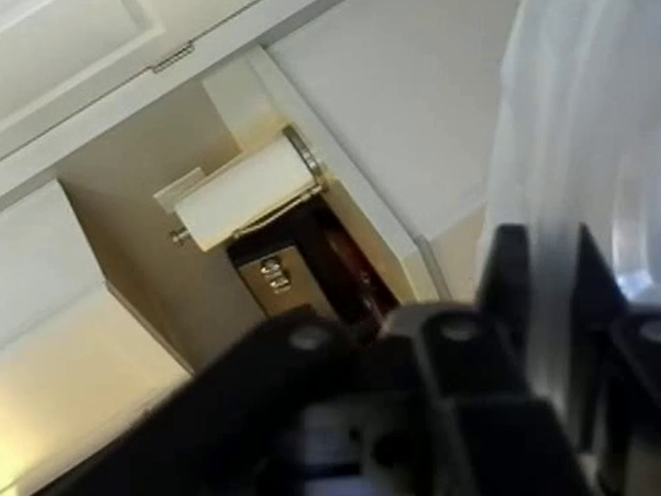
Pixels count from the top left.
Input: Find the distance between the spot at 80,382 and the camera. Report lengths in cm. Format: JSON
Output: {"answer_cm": 196.6}
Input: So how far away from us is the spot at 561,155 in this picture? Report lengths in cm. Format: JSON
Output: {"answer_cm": 15.4}
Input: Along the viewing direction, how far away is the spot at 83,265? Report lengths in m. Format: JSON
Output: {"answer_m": 1.846}
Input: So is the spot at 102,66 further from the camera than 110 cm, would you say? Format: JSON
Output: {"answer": true}
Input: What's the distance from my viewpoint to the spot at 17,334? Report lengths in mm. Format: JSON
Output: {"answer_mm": 1820}
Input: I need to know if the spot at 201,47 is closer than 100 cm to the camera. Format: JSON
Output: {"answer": false}
